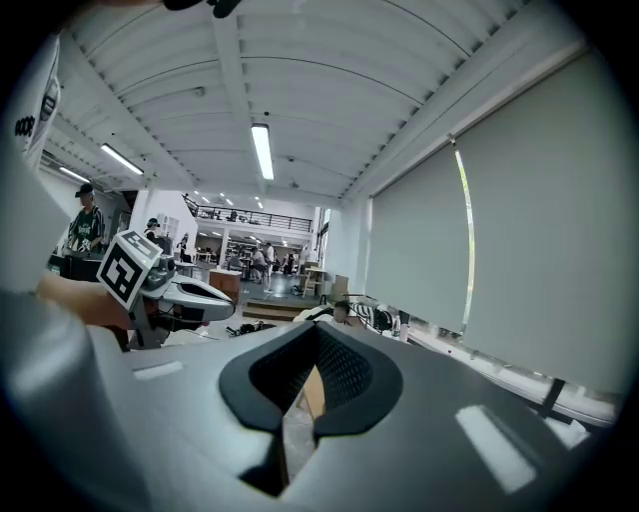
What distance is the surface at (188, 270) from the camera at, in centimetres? 294.8 centimetres
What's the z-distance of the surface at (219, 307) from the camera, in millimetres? 183 millimetres
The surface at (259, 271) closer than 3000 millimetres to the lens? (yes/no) No
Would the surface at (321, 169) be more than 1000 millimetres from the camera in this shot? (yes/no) Yes
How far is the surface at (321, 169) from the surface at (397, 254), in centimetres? 199.6 centimetres
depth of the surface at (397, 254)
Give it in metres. 1.872 metres
